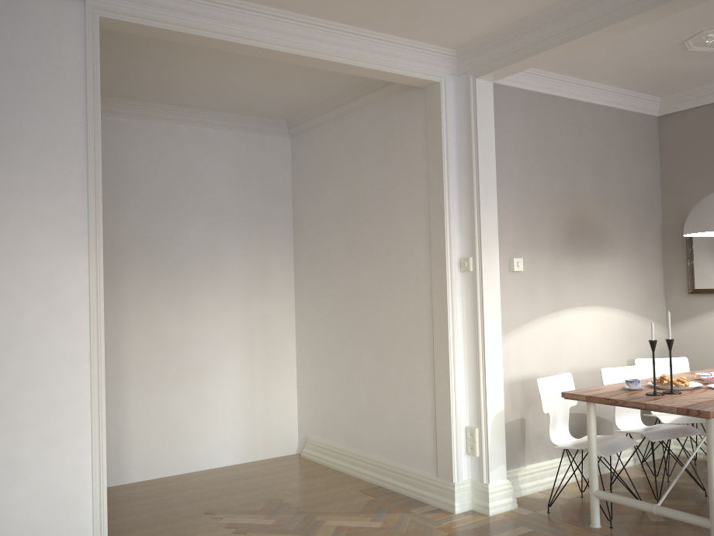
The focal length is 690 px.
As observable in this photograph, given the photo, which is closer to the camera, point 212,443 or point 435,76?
point 435,76

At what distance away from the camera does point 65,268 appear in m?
3.00

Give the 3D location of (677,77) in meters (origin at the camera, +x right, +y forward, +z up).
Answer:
(2.26, 4.82, 1.35)

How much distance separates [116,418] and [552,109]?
380cm

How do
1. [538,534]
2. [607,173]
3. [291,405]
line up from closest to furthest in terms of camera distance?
[538,534], [607,173], [291,405]

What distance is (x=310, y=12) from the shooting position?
356cm

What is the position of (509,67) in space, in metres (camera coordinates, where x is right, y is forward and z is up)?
(0.89, 3.98, 1.16)

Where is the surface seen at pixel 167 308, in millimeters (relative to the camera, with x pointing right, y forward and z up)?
(-1435, 5236, -303)

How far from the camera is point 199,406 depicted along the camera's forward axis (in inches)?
210

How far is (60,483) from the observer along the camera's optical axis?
295cm

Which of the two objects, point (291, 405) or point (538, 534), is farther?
point (291, 405)

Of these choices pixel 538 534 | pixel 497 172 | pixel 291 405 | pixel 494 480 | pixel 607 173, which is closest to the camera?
pixel 538 534

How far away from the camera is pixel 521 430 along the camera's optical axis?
447 cm

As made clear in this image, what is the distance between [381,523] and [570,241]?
7.57ft

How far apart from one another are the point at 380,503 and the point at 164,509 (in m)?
1.37

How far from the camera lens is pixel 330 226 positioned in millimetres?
5345

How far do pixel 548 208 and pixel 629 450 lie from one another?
1912 millimetres

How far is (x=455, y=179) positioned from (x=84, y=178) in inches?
85.6

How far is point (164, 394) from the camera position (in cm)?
519

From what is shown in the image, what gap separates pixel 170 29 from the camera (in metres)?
3.30

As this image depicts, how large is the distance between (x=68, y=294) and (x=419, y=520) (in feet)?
7.64

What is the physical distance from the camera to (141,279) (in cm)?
514

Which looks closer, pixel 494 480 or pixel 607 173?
pixel 494 480
